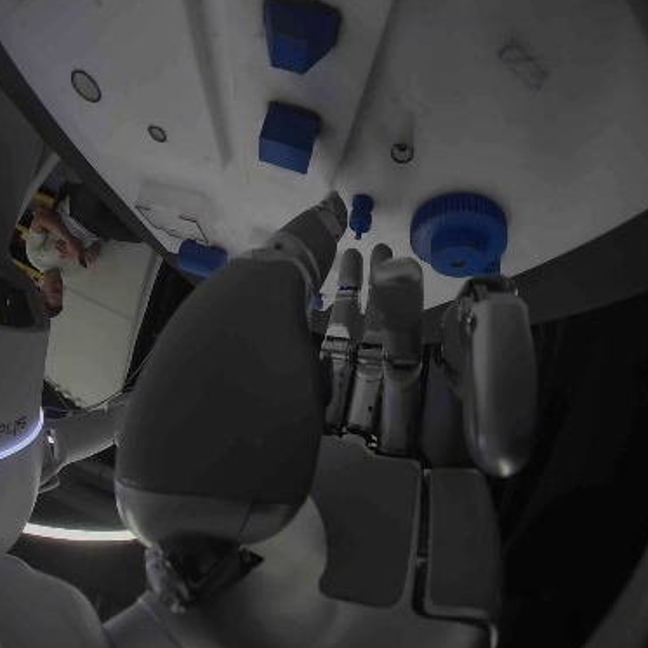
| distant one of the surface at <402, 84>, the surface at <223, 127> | surface at <223, 127> |
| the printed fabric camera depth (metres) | Printed fabric not visible. |
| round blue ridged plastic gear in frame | Yes. |
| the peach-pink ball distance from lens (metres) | Can't see any peach-pink ball. |
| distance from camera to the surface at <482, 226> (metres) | 0.115 |
